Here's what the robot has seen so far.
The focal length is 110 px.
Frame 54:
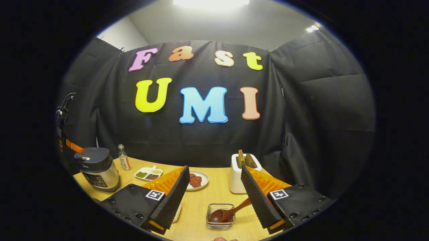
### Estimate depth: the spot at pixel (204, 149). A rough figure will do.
0.75 m

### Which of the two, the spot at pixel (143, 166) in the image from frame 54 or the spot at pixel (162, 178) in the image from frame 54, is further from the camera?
The spot at pixel (143, 166) in the image from frame 54

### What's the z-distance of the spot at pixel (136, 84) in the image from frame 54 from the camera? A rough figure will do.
0.65 m

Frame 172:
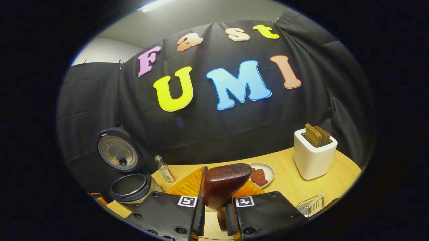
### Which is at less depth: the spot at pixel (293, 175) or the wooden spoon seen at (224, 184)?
The wooden spoon seen at (224, 184)

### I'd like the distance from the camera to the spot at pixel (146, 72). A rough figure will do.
0.65 m

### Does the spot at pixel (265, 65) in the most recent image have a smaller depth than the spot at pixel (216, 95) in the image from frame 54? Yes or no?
Yes

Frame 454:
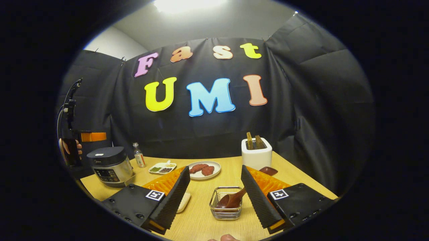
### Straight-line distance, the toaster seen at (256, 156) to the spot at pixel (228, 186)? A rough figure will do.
0.18 m

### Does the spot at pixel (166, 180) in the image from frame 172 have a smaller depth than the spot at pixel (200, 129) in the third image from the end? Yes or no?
Yes

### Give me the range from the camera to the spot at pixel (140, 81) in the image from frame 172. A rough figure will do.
0.66 m

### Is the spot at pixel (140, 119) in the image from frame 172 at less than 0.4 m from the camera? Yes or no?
No

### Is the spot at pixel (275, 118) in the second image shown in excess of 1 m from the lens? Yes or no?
No

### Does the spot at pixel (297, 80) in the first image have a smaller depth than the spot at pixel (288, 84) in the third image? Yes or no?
Yes

